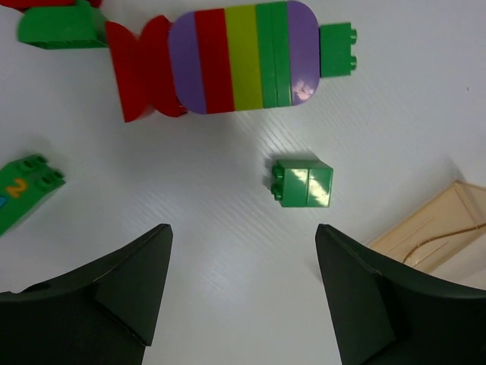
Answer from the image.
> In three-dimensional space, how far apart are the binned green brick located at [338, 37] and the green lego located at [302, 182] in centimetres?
The direct distance between the binned green brick located at [338, 37] and the green lego located at [302, 182] works out to 10.0 cm.
